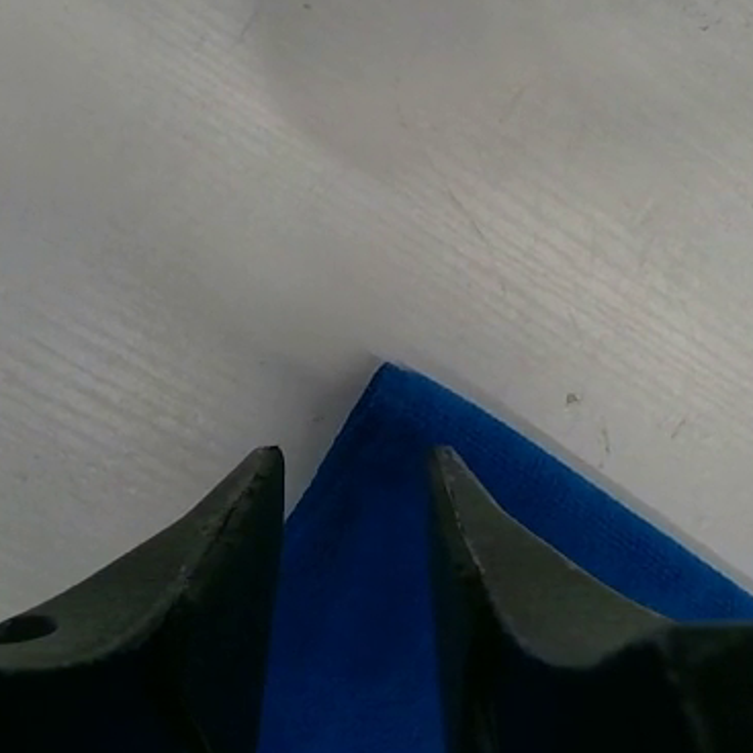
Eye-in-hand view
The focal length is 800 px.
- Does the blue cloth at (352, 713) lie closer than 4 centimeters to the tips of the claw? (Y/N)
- N
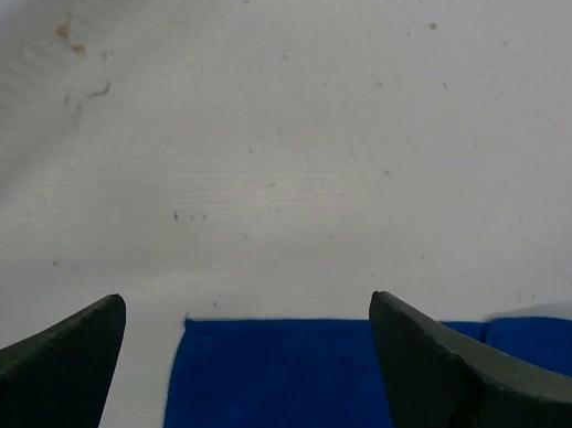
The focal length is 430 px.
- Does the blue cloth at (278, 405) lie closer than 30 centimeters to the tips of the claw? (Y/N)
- Y
